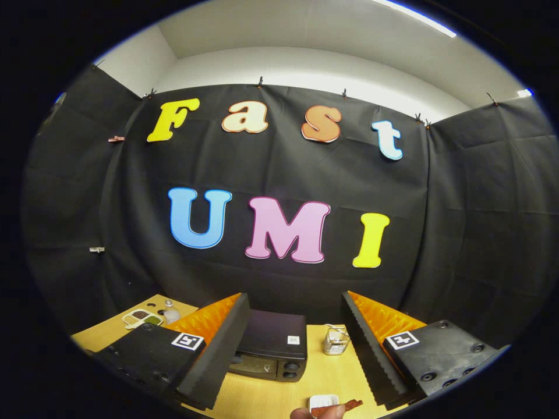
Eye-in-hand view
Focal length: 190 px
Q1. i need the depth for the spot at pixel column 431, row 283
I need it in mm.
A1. 684 millimetres.

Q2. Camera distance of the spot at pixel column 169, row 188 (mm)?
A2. 820 millimetres.

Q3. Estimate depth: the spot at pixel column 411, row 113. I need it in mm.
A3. 881 millimetres.

